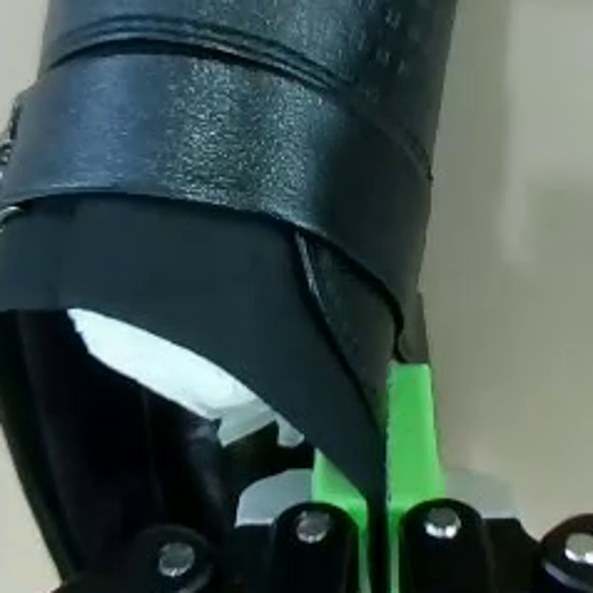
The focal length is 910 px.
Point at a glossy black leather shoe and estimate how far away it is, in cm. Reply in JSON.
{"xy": [213, 173], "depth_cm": 11.1}
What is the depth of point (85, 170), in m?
0.11
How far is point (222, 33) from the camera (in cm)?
11.6
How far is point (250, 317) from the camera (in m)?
0.11
